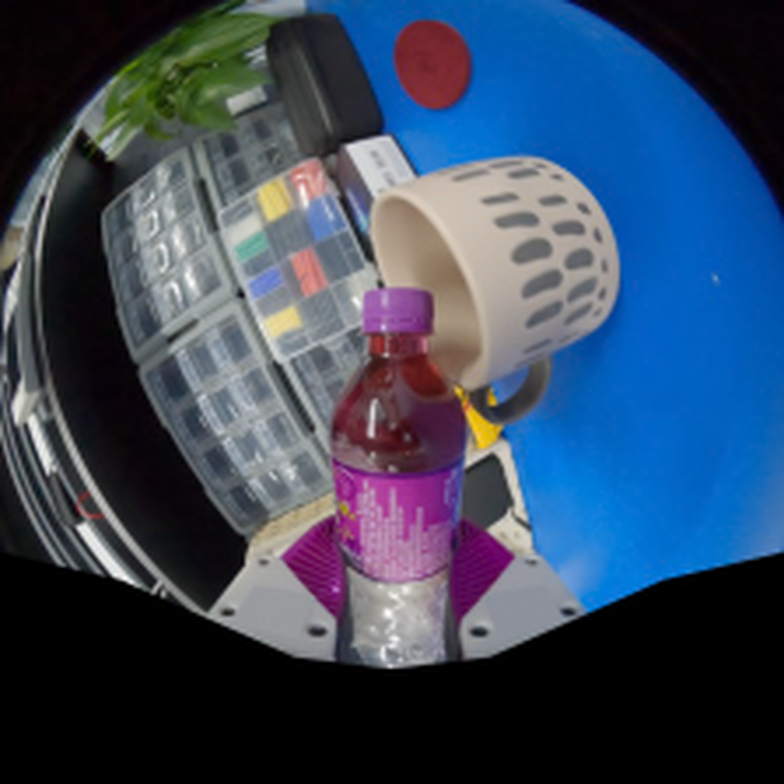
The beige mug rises nine centimetres from the table.
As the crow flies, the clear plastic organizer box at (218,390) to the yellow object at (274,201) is twenty-three centimetres.
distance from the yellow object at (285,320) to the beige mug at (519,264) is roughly twenty-six centimetres
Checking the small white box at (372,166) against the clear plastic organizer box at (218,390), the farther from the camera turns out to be the clear plastic organizer box.
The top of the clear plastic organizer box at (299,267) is eighteen centimetres above the table.
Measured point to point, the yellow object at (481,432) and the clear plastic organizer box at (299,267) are twenty-five centimetres apart.
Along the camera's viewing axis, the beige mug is nine centimetres out.
